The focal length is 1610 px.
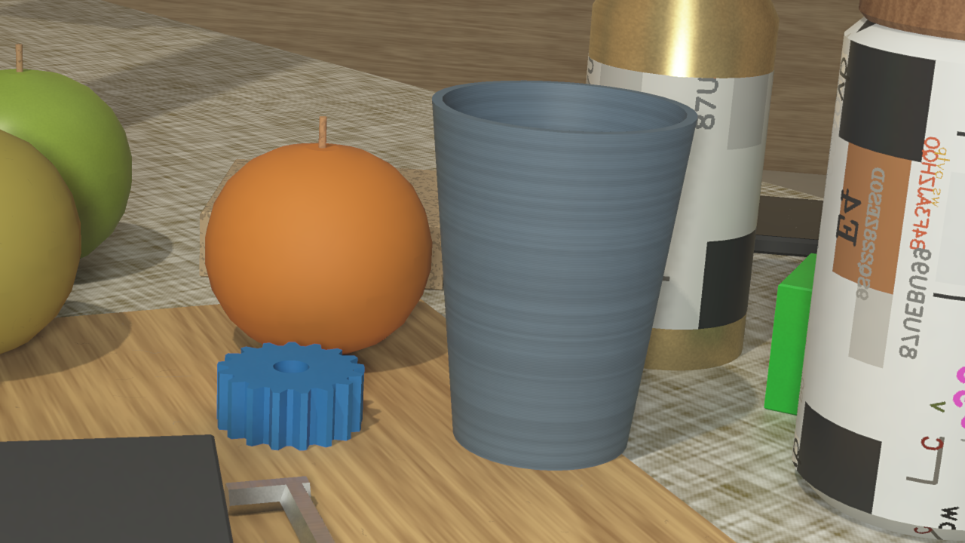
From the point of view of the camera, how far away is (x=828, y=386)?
44.3cm

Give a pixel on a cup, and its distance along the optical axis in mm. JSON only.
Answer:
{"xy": [553, 260], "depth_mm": 436}

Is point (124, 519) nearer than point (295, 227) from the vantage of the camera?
Yes

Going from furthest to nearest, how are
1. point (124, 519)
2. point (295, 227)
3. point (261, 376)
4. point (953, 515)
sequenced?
point (295, 227)
point (261, 376)
point (953, 515)
point (124, 519)

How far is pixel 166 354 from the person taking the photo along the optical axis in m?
0.535

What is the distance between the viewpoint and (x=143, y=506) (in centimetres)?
31.0

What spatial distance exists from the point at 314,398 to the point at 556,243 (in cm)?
8.7

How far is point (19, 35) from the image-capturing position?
1136 mm

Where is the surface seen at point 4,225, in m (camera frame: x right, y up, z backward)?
(-0.143, 0.014, -0.483)

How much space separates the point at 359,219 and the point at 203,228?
0.429 feet

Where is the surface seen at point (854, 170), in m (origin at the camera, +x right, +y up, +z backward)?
(0.098, 0.027, -0.427)

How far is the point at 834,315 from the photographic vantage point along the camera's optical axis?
0.439 meters

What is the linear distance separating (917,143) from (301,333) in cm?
20.5

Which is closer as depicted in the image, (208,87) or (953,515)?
(953,515)

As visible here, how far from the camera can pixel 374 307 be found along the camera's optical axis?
20.25 inches

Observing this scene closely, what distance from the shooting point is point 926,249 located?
414mm

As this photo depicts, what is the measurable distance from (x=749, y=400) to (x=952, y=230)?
137mm

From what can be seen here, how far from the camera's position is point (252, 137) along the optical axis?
86.5cm
